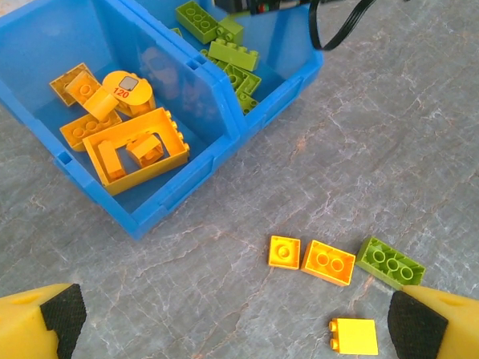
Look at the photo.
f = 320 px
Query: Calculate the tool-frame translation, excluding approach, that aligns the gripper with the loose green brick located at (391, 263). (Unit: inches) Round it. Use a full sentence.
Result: It's 7 inches to the right and 6 inches down in the gripper's frame.
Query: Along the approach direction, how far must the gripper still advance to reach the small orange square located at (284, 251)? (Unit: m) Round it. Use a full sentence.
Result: Along the gripper's pointing direction, the small orange square located at (284, 251) lies ahead of the fingertips by 0.21 metres.
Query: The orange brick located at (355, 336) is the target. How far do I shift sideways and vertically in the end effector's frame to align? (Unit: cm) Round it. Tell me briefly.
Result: It's 12 centimetres to the right and 20 centimetres down.
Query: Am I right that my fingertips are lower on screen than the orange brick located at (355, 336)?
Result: No.
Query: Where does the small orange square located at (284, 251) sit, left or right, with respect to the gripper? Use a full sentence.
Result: Relative to the end effector, the small orange square located at (284, 251) falls on the right.
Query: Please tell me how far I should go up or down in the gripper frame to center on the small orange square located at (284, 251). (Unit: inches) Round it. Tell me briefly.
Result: The gripper should go 6 inches down.
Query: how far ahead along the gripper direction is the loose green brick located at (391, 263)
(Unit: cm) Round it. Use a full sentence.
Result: Ignoring sideways offset, the loose green brick located at (391, 263) is ahead of the fingertips along the gripper's pointing direction by 20 centimetres.
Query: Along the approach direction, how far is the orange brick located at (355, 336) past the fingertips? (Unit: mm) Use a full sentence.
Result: Along where the gripper points, the separation between its tips and the orange brick located at (355, 336) is 143 millimetres.
